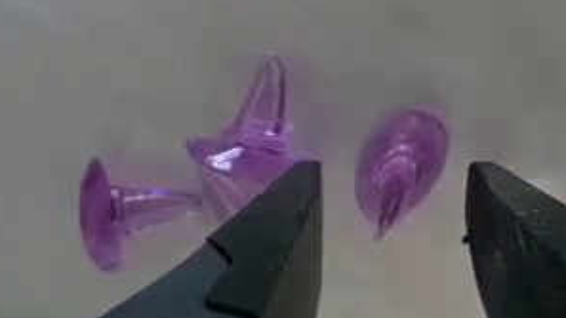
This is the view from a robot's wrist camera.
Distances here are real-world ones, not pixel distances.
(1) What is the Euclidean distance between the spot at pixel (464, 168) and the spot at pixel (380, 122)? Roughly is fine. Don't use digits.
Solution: Two centimetres.
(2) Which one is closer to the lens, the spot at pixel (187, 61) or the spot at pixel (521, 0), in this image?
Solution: The spot at pixel (521, 0).
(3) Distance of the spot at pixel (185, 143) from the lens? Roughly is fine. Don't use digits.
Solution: Thirteen centimetres.
